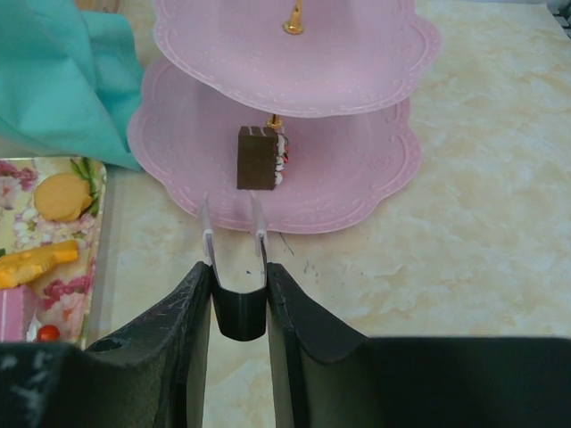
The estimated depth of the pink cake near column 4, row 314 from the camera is 22 centimetres.
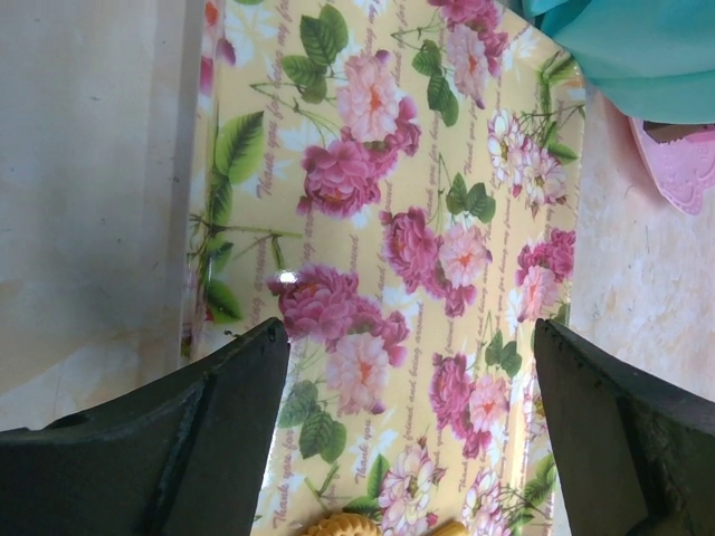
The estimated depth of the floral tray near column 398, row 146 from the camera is 20 centimetres.
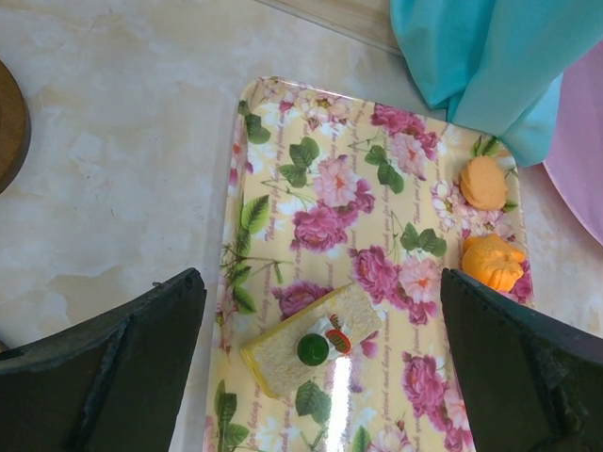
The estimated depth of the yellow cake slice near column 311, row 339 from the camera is 18 centimetres.
